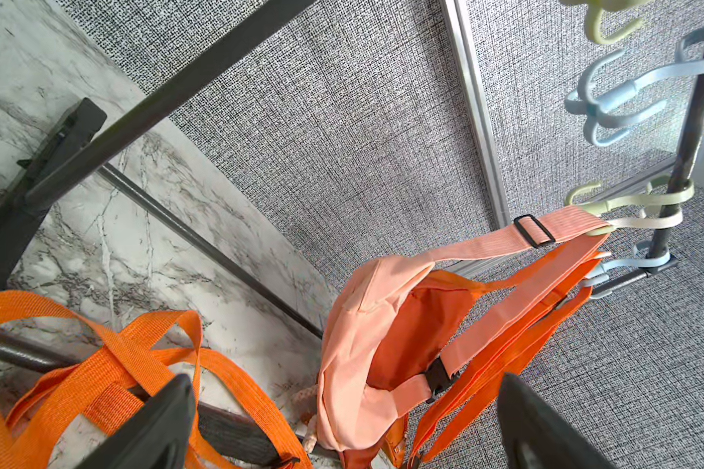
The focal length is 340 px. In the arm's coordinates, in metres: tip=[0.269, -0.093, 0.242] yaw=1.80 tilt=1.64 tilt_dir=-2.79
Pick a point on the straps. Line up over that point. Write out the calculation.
Straps: at (140, 344)
Going straight down, the gripper lands: below the picture
Offset right in the picture ≈ 0.014 m
Offset up in the picture ≈ 0.133 m
Picture right, in the arm's axes = (cos(yaw), sin(yaw)) = (cos(1.80), sin(1.80)) = (-0.227, 0.974)
Picture up, in the arm's axes = (-sin(yaw), cos(yaw)) = (-0.974, -0.227)
Move = offset right * picture right + offset up * picture up = 0.014 * (-0.227, 0.974) + 0.133 * (-0.974, -0.227) = (-0.133, -0.017) m
New position = tip + move = (0.269, -0.093) + (-0.133, -0.017) = (0.136, -0.110) m
Length of the move = sqrt((-0.133)^2 + (-0.017)^2) = 0.134 m
Lined up before moving (within 0.02 m)? 0.134 >= 0.02, so no
